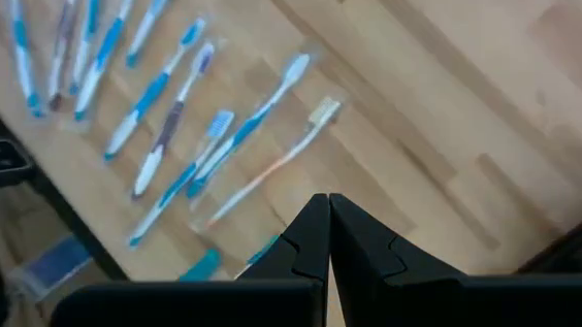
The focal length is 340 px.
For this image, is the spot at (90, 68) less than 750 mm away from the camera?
Yes.
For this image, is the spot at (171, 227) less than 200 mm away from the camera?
No.
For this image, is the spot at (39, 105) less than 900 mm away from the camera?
Yes.
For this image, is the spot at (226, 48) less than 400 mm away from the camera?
Yes.
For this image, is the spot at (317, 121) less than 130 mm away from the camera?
No.
